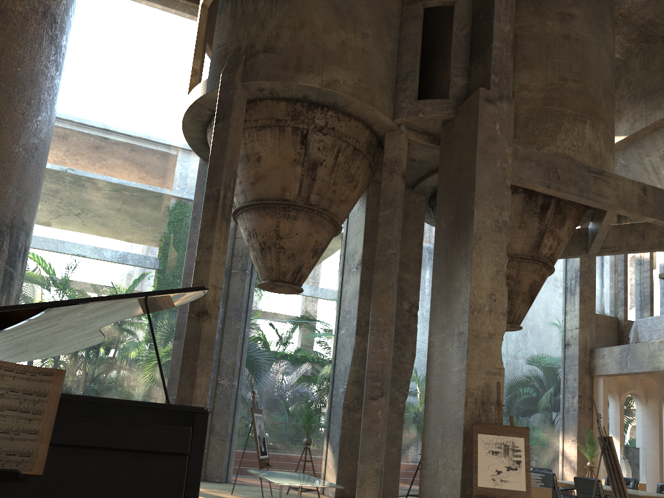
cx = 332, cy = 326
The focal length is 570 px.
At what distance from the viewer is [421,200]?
39.4 feet

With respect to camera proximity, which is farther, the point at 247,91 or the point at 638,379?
the point at 638,379

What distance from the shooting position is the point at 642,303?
1633cm

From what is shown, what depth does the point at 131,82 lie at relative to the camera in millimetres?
25598

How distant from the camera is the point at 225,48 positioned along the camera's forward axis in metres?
9.00

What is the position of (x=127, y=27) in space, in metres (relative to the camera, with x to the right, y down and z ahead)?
(-9.24, -13.49, 25.75)

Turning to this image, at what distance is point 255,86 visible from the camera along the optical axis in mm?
8748

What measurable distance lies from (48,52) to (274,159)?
3.44 m

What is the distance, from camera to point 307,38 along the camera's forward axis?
8719 millimetres

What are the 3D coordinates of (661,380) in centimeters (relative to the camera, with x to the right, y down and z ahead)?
(901, 148, 1557)

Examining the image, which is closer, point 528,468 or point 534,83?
point 528,468

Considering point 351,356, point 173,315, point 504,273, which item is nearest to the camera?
point 504,273

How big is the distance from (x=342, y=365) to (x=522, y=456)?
4.93 metres

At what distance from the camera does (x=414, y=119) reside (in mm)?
9259

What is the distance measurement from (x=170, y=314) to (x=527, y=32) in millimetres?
38692

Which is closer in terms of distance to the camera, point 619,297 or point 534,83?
point 534,83

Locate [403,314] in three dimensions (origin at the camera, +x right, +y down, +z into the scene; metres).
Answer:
(1.45, -0.24, 11.50)

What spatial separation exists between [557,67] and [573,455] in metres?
9.38

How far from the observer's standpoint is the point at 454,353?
26.4 ft

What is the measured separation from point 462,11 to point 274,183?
13.8 ft

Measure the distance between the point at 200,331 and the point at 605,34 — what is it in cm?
978

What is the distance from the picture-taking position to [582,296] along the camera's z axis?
15402 mm

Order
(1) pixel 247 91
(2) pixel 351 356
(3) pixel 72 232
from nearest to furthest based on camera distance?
1. (1) pixel 247 91
2. (2) pixel 351 356
3. (3) pixel 72 232
